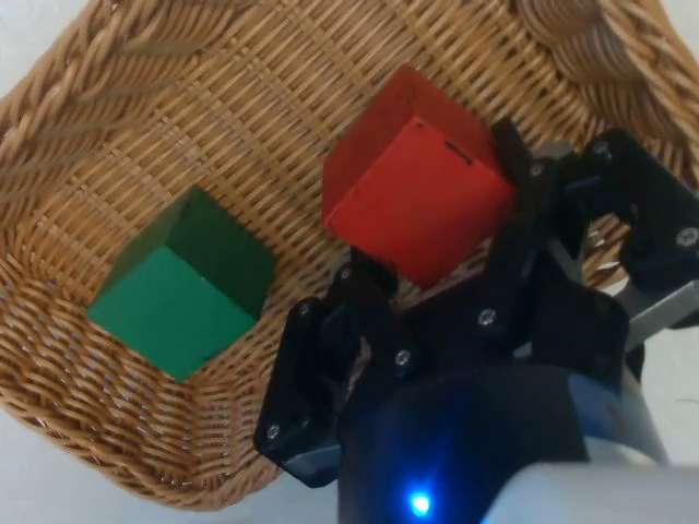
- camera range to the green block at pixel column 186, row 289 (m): 0.254
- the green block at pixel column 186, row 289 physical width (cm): 6.9
